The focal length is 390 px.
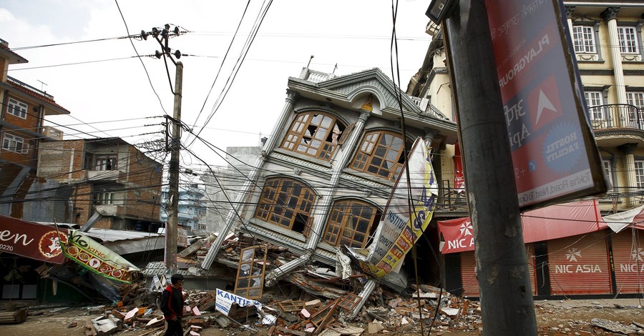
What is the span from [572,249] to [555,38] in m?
18.1

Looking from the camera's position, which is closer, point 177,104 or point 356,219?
point 177,104

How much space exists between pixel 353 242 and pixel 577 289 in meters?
10.1

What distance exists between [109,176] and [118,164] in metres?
1.62

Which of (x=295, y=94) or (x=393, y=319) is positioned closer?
(x=393, y=319)

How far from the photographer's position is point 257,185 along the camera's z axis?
58.4ft

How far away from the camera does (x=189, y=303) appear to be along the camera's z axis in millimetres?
14680

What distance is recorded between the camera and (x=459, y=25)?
3129 mm

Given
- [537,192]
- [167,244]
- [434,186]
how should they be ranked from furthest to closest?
[434,186] → [167,244] → [537,192]

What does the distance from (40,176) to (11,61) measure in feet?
33.1

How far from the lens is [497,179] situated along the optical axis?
2699mm

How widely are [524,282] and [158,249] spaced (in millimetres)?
21420

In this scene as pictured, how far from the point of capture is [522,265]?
2.62 metres

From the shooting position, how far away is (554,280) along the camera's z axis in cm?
1723

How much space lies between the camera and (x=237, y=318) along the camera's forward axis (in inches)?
517

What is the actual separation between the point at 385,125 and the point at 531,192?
15.6 metres

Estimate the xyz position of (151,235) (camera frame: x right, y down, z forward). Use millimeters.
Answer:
(-8860, 3511, 20125)

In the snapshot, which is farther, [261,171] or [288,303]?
[261,171]

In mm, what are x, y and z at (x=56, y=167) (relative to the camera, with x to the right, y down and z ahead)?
(-22912, -31, 33500)

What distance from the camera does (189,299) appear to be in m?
15.0

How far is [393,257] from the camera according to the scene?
49.5 feet

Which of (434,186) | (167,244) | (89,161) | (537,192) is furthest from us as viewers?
(89,161)

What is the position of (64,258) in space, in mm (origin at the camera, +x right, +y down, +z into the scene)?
(-9788, 3444, 14750)
